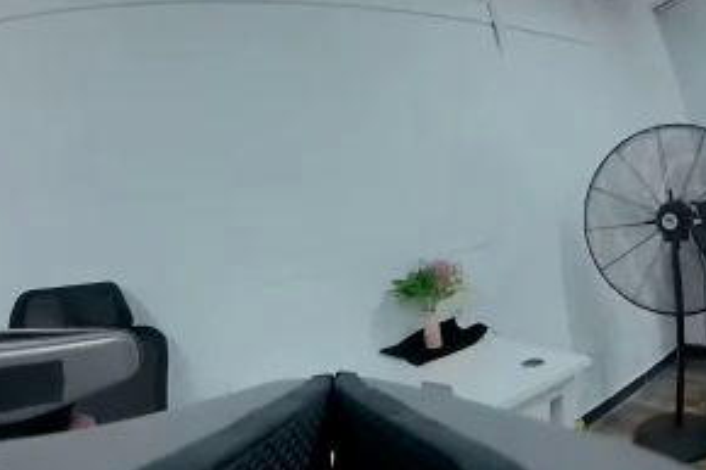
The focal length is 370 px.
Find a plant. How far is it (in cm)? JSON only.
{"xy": [429, 286], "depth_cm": 120.0}
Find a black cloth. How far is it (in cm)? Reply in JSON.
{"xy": [415, 349], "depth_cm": 116.6}
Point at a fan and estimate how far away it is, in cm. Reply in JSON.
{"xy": [678, 176], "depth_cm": 116.5}
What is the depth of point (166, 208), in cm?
110.8
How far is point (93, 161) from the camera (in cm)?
105.6
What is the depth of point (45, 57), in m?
1.044
